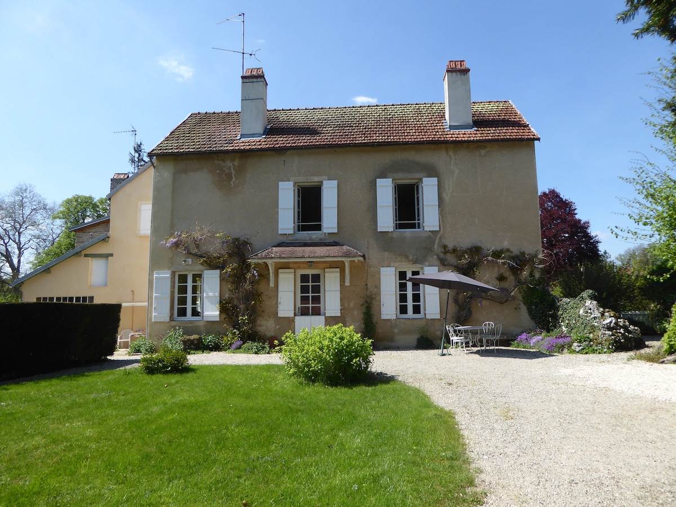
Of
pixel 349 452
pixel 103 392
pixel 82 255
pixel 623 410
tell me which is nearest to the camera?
pixel 349 452

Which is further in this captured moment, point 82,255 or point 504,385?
point 82,255

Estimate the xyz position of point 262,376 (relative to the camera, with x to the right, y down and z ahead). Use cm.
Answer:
(-127, 208, 736)

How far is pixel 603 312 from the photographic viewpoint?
10.5 meters

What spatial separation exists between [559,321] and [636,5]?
25.0 ft

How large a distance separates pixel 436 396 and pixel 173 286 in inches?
347

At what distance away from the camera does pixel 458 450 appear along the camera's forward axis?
158 inches

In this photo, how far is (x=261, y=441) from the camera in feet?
13.8

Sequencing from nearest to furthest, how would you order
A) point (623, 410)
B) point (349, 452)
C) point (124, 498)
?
1. point (124, 498)
2. point (349, 452)
3. point (623, 410)

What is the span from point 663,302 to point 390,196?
356 inches

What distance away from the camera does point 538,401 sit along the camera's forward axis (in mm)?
5664

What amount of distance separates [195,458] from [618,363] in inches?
315

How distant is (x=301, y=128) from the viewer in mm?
13336

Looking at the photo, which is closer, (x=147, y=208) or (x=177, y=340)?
(x=177, y=340)

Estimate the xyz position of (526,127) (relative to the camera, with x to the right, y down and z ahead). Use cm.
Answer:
(539, -359, 1238)

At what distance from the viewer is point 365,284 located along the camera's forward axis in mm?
11898

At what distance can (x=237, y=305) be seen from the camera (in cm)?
1197

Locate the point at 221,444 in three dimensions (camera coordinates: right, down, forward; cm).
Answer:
(-110, 180, 409)

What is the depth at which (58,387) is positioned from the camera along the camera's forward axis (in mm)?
6539

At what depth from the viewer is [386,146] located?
40.4ft

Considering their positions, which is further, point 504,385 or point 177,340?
point 177,340

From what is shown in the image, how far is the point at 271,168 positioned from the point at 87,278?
839cm

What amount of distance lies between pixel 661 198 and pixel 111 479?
39.2 ft
